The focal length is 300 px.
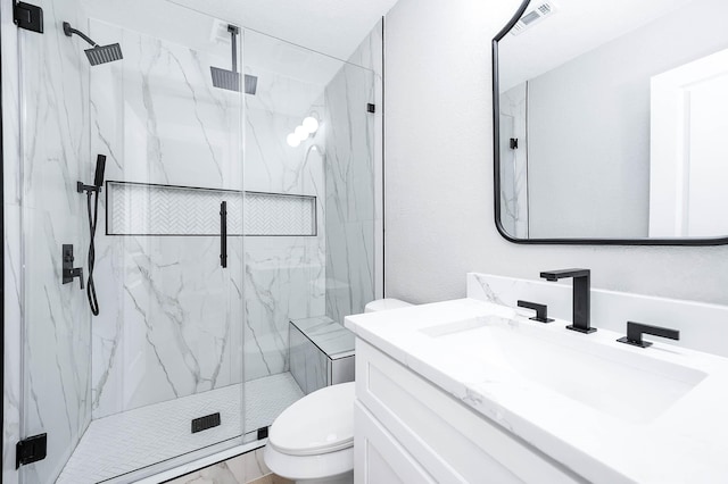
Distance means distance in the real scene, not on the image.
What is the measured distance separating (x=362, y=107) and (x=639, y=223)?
64.6 inches

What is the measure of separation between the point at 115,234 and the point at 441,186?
182 cm

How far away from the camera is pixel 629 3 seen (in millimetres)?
759

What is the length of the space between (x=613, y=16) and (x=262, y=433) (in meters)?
2.12

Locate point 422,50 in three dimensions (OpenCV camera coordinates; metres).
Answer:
(0.28, -0.93, 1.46)

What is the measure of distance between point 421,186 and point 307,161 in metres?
1.03

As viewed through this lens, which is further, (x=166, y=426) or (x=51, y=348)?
(x=166, y=426)

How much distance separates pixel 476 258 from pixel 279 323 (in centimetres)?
145

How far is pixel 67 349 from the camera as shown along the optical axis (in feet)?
4.70

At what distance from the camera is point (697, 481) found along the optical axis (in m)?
0.27

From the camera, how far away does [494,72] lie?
108cm

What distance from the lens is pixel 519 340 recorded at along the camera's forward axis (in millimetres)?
810

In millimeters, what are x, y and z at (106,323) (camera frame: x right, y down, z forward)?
(-1471, 464, 1724)

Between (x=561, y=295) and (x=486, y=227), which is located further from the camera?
(x=486, y=227)

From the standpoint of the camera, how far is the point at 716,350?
602 mm

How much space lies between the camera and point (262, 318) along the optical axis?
2.02 m

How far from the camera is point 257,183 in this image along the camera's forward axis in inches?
78.5

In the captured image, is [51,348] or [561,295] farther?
[51,348]

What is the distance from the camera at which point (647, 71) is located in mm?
725

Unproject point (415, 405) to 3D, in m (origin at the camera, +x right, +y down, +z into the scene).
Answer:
(0.10, 0.32, 0.59)

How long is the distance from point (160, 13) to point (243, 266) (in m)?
1.47

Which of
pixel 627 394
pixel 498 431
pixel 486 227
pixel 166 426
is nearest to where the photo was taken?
pixel 498 431

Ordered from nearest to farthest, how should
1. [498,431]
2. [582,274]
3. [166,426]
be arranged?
[498,431]
[582,274]
[166,426]
